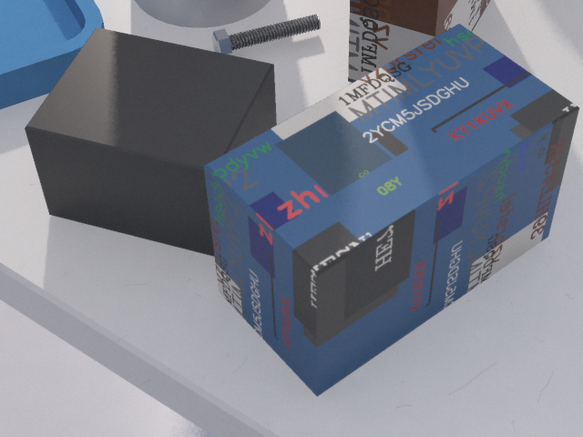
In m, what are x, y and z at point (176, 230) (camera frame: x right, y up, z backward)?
(-0.046, -0.005, -0.432)

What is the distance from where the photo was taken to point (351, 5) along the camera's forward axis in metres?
0.47

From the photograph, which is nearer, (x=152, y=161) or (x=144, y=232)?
(x=152, y=161)

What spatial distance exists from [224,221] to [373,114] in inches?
2.57

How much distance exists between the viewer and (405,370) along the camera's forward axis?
1.313 feet

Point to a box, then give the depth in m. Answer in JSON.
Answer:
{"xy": [386, 202], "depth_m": 0.357}

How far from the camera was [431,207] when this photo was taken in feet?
1.18

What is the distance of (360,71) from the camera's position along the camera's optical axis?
1.628 ft

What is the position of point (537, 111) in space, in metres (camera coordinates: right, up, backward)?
(0.087, 0.038, -0.384)

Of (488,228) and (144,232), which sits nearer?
(488,228)

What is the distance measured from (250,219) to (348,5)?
21.5cm

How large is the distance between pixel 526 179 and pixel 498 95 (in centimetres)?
3.3

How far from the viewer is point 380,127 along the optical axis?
0.38 metres

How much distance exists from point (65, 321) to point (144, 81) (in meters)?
0.10

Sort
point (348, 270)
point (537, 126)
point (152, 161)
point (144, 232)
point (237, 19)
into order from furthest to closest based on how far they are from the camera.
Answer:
point (237, 19), point (144, 232), point (152, 161), point (537, 126), point (348, 270)

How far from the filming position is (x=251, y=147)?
1.233 ft

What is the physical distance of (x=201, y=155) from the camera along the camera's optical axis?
403mm

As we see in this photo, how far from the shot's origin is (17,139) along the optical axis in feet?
1.59
